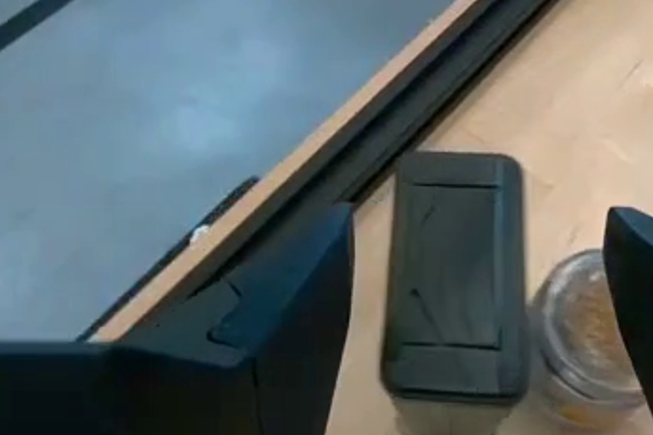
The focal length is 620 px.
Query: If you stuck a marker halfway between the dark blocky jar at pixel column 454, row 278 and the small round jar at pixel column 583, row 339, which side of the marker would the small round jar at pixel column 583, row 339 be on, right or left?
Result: right
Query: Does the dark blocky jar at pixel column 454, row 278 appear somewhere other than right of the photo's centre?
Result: no
